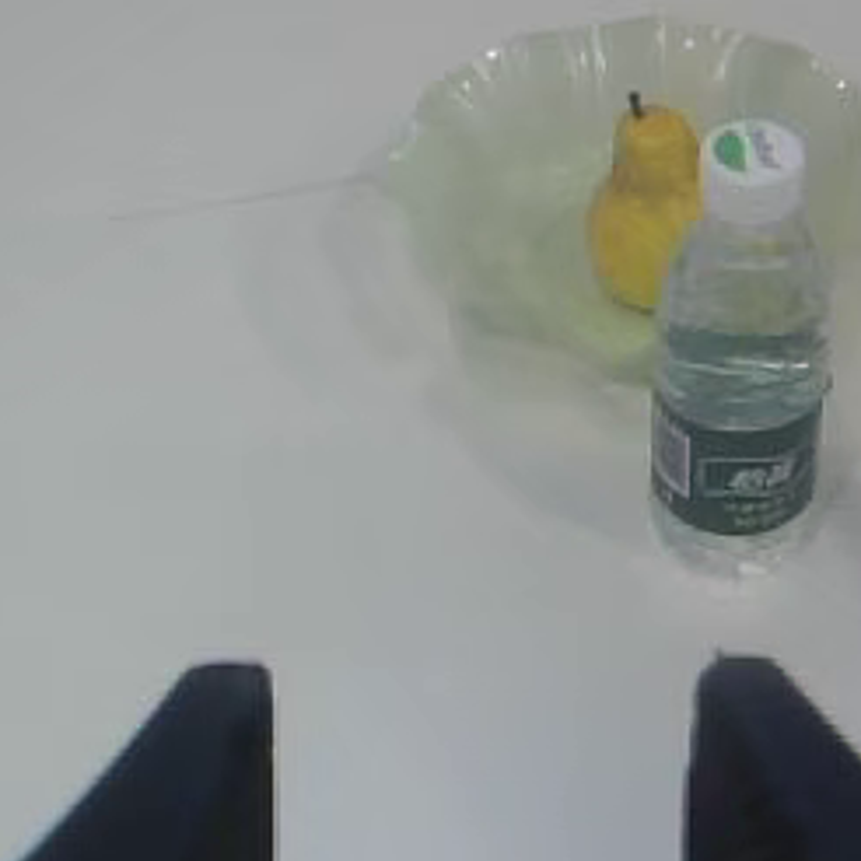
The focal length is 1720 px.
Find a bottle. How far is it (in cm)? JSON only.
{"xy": [743, 379], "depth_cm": 55.5}
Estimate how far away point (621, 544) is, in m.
0.640
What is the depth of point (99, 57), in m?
0.901
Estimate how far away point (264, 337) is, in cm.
73.6
